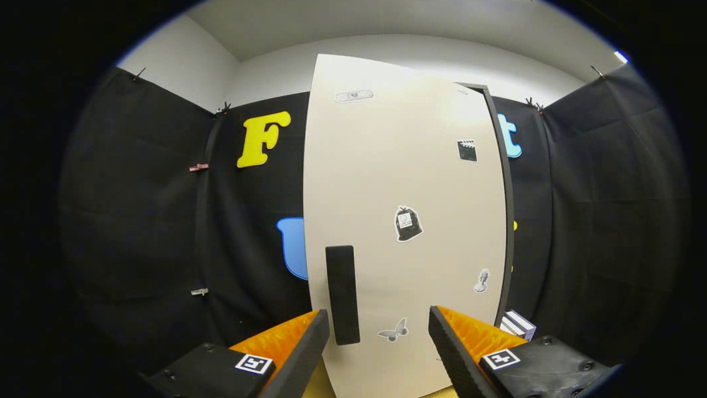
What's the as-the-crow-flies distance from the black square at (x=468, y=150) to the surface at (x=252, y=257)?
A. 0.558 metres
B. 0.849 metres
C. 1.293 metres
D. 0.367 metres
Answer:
B. 0.849 metres
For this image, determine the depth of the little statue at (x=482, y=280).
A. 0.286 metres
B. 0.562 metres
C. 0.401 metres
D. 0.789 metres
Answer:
A. 0.286 metres
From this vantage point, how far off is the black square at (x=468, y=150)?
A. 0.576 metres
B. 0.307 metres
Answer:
B. 0.307 metres
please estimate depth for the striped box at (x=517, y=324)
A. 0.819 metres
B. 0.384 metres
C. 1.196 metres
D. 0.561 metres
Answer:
B. 0.384 metres
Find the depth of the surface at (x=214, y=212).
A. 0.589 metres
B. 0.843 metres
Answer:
B. 0.843 metres
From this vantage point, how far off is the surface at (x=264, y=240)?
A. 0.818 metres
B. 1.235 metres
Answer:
A. 0.818 metres
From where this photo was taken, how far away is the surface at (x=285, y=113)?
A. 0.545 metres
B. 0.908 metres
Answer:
B. 0.908 metres
